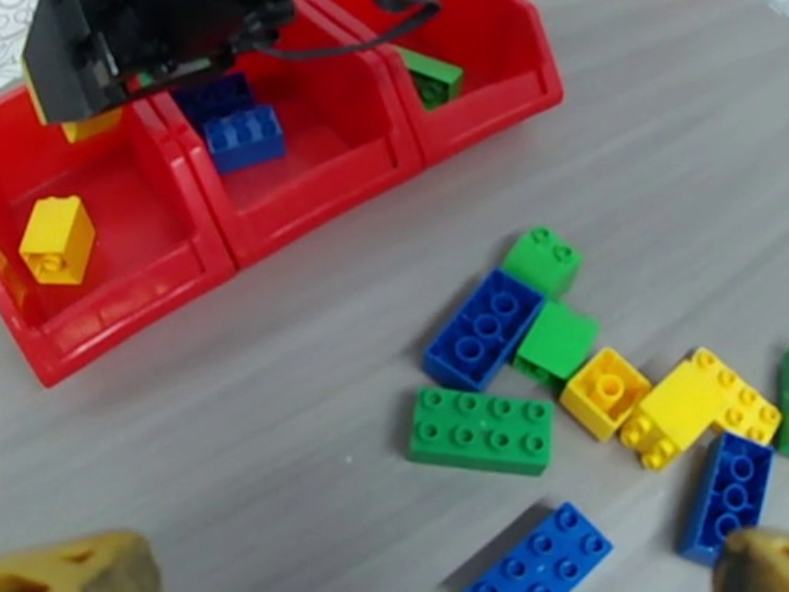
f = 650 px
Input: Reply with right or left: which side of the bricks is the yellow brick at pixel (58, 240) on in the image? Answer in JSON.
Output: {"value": "left"}
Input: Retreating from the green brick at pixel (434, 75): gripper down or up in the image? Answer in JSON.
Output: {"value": "down"}
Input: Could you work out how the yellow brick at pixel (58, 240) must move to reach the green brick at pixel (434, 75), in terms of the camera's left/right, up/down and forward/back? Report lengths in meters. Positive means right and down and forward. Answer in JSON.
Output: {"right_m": 0.211, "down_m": -0.111, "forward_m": 0.094}
